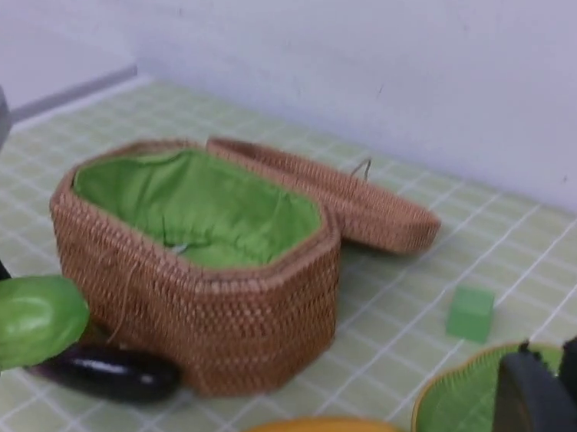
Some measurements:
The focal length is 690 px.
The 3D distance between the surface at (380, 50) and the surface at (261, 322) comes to 51.9 centimeters.
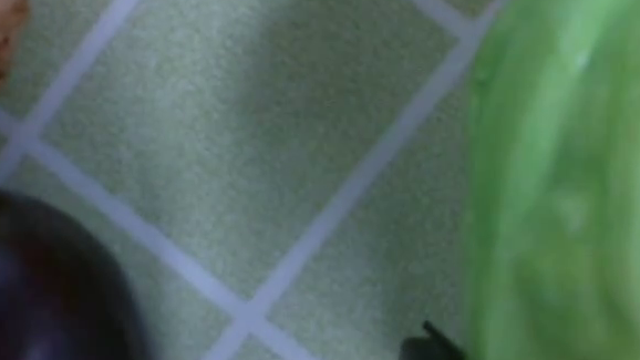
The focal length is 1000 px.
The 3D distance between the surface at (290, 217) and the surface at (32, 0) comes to 4.5 centimeters.
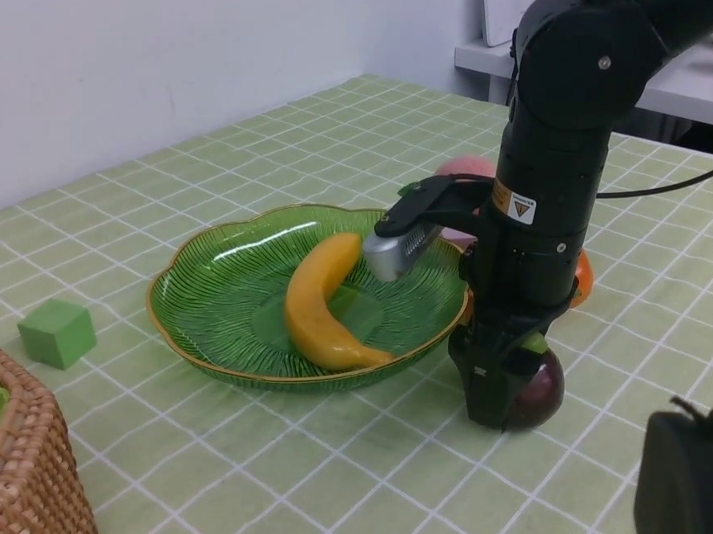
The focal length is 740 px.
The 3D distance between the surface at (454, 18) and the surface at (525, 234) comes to 95.7 centimeters.
